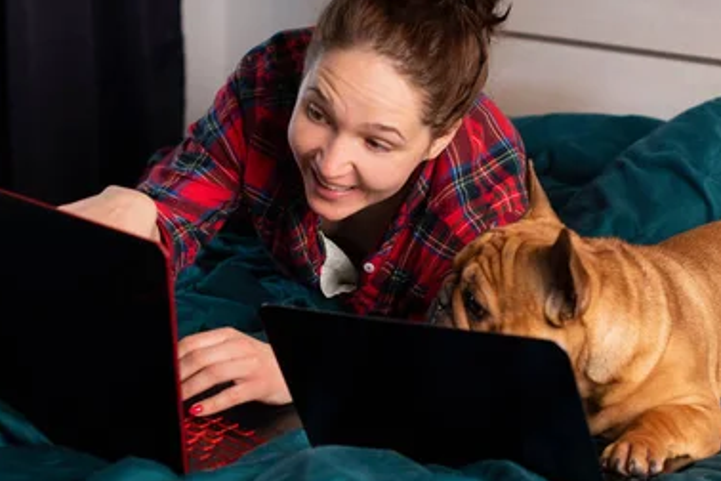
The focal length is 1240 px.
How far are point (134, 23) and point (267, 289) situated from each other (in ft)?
4.85

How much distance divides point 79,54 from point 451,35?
5.76ft

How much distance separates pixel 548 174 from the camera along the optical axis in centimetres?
260

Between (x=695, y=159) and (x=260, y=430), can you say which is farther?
(x=695, y=159)

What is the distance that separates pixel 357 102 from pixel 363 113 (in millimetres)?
17

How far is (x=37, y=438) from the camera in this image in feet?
4.52

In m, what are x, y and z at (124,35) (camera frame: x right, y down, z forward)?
(-0.65, -0.57, 3.45)

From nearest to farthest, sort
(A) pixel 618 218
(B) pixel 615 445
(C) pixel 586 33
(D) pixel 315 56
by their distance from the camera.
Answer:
(B) pixel 615 445 → (D) pixel 315 56 → (A) pixel 618 218 → (C) pixel 586 33

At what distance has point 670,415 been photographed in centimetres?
152

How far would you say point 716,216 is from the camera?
2.23m

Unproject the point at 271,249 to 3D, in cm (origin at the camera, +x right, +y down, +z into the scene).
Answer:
(-15, 1, 217)

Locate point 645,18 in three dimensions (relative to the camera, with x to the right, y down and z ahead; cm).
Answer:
(67, -52, 289)

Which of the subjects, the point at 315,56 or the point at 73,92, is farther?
the point at 73,92

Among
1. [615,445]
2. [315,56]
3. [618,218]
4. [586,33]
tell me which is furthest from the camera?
[586,33]

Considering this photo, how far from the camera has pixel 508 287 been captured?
1.50 metres

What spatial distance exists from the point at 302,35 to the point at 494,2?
0.37 metres

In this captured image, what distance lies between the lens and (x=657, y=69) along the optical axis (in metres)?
2.90

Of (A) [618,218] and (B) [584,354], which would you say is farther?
(A) [618,218]

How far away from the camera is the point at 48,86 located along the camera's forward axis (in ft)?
10.5

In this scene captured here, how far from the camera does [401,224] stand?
1936mm

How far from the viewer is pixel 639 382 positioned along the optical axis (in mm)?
1568

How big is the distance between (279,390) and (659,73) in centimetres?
165

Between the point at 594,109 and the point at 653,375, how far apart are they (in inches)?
60.7
